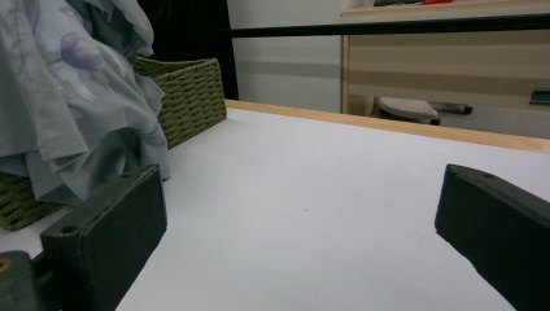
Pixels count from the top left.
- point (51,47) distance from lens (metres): 0.269
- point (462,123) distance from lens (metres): 1.705
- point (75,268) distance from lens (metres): 0.057
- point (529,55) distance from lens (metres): 1.091
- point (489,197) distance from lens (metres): 0.072
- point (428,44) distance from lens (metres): 1.276
